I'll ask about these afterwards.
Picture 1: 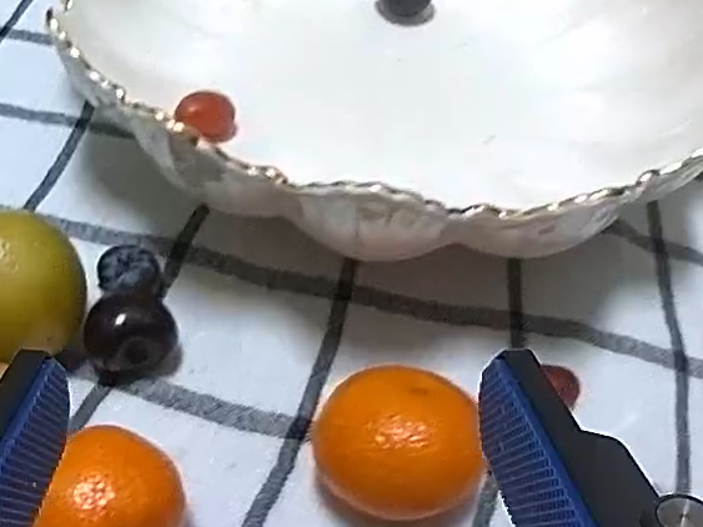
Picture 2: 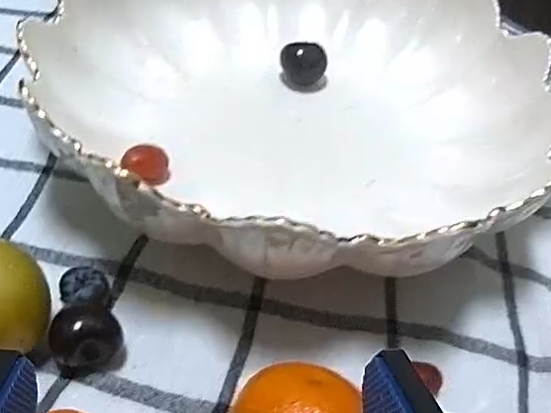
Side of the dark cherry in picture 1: left.
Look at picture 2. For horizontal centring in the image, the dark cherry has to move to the right.
